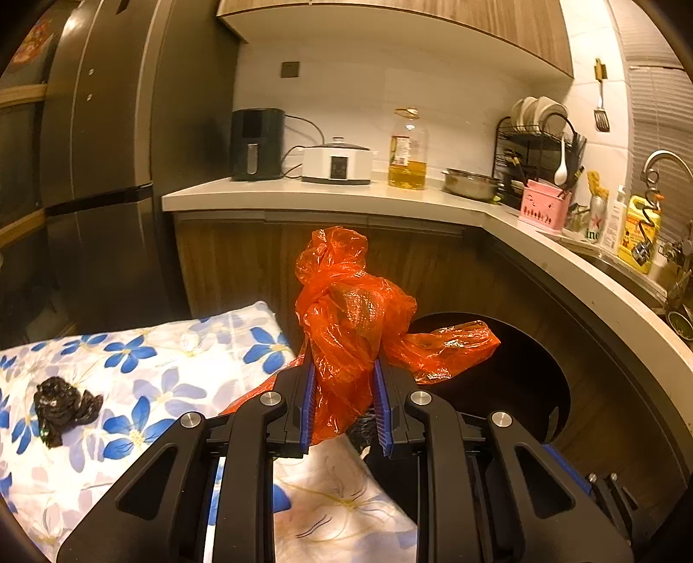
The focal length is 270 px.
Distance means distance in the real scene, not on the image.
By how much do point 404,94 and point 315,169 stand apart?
2.034 feet

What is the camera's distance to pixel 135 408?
0.21 metres

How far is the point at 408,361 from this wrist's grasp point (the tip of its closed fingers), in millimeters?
33

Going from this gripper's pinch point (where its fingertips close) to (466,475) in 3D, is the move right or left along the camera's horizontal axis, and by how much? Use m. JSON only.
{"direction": "right", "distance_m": 0.029}

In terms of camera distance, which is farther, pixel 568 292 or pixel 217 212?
pixel 217 212

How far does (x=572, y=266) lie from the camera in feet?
1.11

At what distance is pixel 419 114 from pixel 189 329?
1.24 m

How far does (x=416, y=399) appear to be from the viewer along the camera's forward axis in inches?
2.87

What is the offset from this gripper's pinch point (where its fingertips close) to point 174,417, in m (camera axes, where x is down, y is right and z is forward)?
(0.115, -0.189, 0.096)

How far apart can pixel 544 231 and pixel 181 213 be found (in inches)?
42.89

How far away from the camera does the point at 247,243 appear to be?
75.0cm

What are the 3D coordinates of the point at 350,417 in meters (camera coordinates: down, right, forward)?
(0.060, 0.002, 0.108)

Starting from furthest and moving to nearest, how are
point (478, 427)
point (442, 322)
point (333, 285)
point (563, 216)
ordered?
point (563, 216), point (442, 322), point (333, 285), point (478, 427)

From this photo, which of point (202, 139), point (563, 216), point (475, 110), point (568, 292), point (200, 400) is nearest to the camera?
point (200, 400)

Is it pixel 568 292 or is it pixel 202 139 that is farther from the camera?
pixel 202 139

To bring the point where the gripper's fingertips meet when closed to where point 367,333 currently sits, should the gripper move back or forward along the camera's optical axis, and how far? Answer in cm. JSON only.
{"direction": "back", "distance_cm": 2.8}

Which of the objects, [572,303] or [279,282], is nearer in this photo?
[572,303]

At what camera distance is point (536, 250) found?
444mm

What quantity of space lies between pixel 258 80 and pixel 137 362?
1268mm

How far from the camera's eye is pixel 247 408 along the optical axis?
0.07 meters

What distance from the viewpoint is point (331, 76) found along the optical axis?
0.96 meters

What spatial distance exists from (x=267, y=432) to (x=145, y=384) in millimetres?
312

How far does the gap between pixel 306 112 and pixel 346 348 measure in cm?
124.6

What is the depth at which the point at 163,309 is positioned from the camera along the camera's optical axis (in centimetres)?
72.9

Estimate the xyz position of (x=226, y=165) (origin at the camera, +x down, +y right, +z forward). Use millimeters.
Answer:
(-550, -551, 1081)

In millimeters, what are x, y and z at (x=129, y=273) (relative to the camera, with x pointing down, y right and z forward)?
(-30, -680, 646)

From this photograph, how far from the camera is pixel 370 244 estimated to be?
2.475 feet
